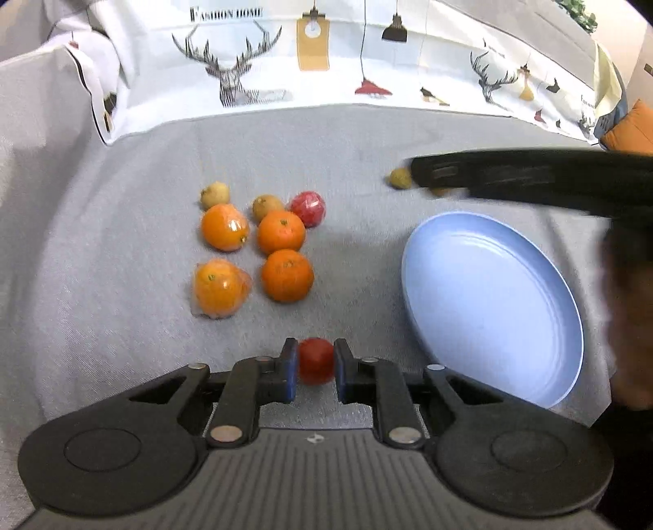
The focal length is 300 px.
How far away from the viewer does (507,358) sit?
0.684 ft

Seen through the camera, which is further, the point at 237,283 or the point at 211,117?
the point at 211,117

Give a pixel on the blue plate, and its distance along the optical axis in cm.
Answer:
[489, 301], 24.1 cm

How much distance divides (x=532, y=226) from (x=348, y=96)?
36.5 centimetres

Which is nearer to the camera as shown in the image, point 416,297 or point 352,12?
point 416,297

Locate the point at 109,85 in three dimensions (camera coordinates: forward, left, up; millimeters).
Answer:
(304, 311, 278)

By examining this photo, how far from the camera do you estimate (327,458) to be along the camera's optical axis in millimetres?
53

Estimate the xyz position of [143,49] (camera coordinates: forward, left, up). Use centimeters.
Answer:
(32.0, 27.8, 35.3)

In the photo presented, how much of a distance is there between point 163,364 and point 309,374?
0.351ft

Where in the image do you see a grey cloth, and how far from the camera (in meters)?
(122, 326), 0.185 meters

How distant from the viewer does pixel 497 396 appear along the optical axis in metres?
0.071

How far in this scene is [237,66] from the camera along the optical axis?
420 millimetres

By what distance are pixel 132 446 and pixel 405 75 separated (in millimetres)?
686

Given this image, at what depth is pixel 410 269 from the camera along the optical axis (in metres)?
0.233

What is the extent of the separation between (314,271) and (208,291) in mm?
90

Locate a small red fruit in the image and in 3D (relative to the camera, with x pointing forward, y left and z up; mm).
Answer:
(315,360), at (136, 2, -40)

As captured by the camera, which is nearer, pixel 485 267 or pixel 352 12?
pixel 485 267

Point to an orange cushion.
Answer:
(630,130)

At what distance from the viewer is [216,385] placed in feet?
0.293

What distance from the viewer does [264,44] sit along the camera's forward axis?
41.5cm

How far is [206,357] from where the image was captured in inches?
7.31
